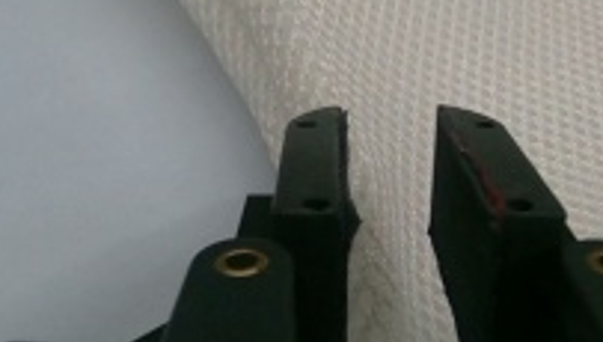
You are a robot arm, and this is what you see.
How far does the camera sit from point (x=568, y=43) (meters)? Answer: Approximately 0.172 m.
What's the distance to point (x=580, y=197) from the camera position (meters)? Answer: Its depth is about 0.143 m.
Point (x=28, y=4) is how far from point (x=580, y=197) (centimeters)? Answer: It comes to 15.3 cm.
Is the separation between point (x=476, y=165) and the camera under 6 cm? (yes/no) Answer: no
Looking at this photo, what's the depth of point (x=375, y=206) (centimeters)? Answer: 13.4 cm.
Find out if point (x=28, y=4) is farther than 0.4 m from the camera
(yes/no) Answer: no
